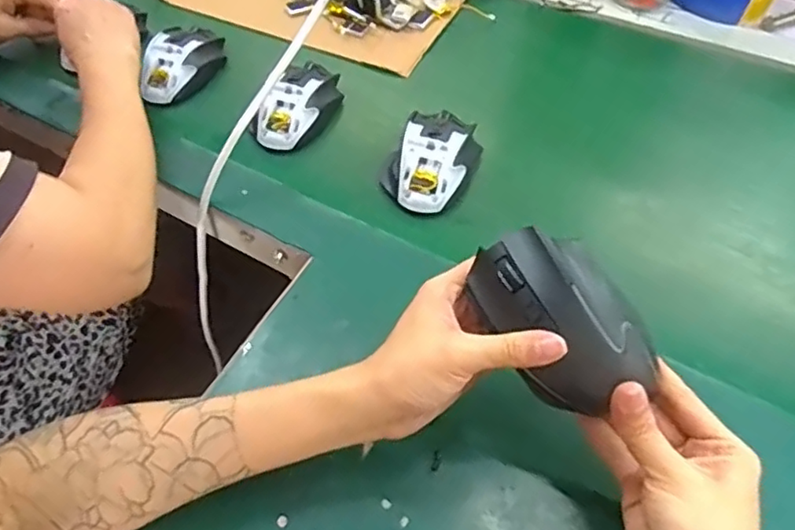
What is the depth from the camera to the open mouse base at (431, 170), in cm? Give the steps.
Edges: (453, 115), (405, 212)
True size parallel to the image plane: about 9.6 cm
Apparent size = sqrt((453 - 405)^2 + (212 - 115)^2) = 108 px
Focal length: about 630 px
Distance from the camera = focal length * true size / apparent size = 630 * 9.6 / 108 = 56.0 cm
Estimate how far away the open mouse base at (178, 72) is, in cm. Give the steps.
Edges: (142, 61), (226, 61)
True size parallel to the image plane: about 9.1 cm
Apparent size = 226 - 142 = 84 px
Distance from the camera = focal length * true size / apparent size = 630 * 9.1 / 84 = 68.2 cm
